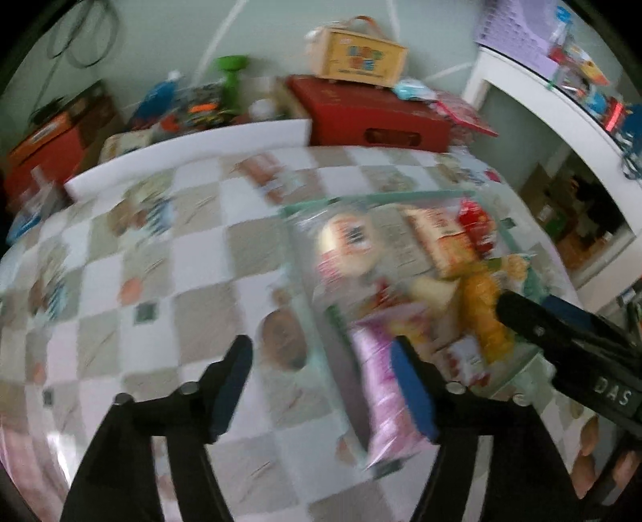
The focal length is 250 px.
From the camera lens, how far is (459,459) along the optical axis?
1.76 inches

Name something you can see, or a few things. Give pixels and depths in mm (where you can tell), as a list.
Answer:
- pink packet (381, 397): 132 mm
- tray (361, 200)

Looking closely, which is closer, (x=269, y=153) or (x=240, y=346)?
(x=240, y=346)

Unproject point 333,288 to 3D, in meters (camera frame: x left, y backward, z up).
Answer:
(-0.011, -0.191, -0.010)

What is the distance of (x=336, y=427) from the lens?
163 millimetres

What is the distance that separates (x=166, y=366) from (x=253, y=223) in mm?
164

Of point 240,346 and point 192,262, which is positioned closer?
point 240,346

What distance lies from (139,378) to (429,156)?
0.515 metres

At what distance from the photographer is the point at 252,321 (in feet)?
0.649

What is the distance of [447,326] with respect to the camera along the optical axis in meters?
0.204

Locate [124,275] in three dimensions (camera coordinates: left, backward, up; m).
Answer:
(0.200, -0.195, 0.000)

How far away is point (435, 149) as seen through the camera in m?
0.476

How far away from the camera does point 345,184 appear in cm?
29.6

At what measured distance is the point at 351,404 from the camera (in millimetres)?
171

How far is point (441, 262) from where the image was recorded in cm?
22.4

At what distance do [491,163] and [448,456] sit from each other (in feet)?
4.589

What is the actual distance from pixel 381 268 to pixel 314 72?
521 millimetres

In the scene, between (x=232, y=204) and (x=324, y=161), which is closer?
(x=232, y=204)
